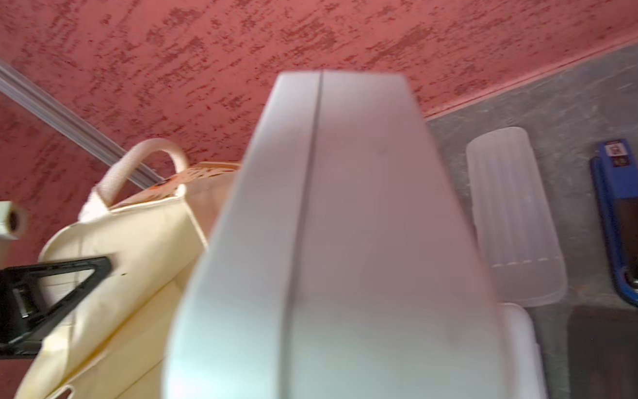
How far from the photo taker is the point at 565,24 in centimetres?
42.2

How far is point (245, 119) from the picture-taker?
2.115 feet

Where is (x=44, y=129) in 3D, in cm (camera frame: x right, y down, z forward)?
(-55.5, -13.1, 69.3)

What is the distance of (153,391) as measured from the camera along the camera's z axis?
343 millimetres

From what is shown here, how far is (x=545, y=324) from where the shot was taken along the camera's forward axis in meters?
0.296

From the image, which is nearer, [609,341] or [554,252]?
[609,341]

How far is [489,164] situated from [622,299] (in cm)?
18.8

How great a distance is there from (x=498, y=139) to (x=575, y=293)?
0.197 metres

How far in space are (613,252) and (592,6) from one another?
30.7cm

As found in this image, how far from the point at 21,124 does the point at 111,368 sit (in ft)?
1.929

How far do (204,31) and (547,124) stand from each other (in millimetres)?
506

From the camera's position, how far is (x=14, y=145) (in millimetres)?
650

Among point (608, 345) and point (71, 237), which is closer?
point (608, 345)

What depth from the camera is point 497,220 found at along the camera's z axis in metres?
0.362

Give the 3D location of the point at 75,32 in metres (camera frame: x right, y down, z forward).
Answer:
(-0.397, -0.255, 0.560)

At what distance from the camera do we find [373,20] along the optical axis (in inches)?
18.09

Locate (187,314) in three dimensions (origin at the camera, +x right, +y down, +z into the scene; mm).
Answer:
(-24, 20, 62)

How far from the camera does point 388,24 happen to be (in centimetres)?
46.1

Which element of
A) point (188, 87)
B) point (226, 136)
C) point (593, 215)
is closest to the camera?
point (593, 215)

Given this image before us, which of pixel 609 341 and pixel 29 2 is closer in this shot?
pixel 609 341

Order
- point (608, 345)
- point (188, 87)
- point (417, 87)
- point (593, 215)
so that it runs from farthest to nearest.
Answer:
1. point (188, 87)
2. point (417, 87)
3. point (593, 215)
4. point (608, 345)

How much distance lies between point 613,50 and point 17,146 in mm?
992

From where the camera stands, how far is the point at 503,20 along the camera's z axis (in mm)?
431
